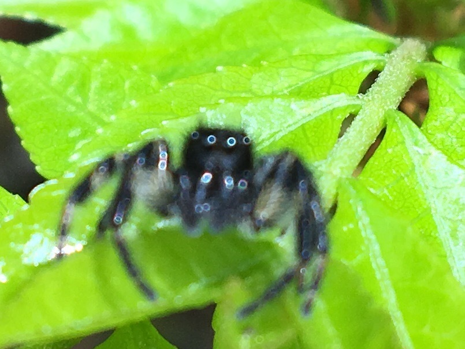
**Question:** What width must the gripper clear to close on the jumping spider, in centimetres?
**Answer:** Approx. 1.0 centimetres

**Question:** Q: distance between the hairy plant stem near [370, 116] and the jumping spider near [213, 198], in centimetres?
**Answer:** Approx. 0.8 centimetres

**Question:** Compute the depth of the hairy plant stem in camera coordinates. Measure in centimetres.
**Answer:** Approx. 3.9 centimetres

